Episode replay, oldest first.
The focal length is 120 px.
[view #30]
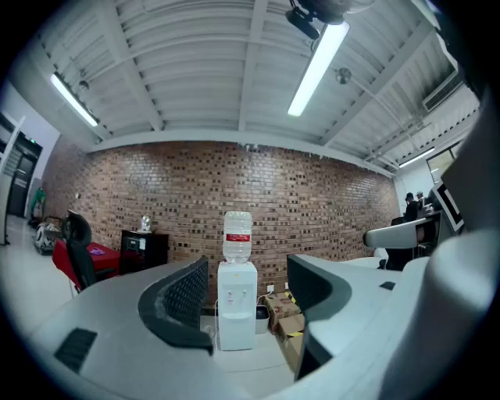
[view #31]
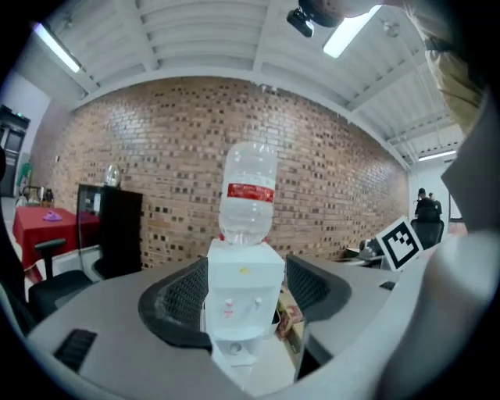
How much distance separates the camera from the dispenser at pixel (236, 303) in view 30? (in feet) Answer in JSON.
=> {"estimate_ft": 2.4}
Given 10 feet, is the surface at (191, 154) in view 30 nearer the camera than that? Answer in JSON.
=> {"estimate": true}
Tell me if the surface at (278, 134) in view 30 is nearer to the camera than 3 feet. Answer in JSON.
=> {"estimate": false}
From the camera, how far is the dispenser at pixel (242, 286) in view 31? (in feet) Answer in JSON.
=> {"estimate_ft": 1.2}
